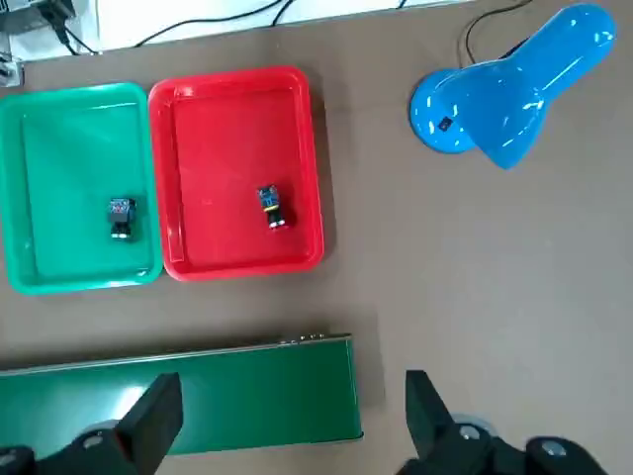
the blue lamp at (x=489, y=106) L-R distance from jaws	right: 15.9 cm
